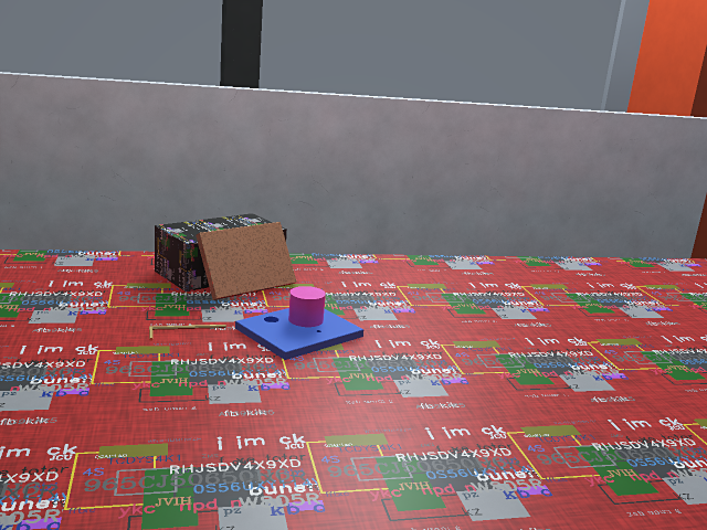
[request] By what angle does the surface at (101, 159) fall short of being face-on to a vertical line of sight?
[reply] ~90°.
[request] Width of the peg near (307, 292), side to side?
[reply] ~4 cm.
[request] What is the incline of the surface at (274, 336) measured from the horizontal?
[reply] ~1°.
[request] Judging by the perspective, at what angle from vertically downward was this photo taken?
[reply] ~71°.
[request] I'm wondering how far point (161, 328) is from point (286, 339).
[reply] ~13 cm.
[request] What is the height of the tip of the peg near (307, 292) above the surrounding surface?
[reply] ~3 cm.
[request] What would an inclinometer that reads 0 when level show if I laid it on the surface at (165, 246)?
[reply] ~90°.
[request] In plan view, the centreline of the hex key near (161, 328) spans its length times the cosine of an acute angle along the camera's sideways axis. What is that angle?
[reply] ~15°.
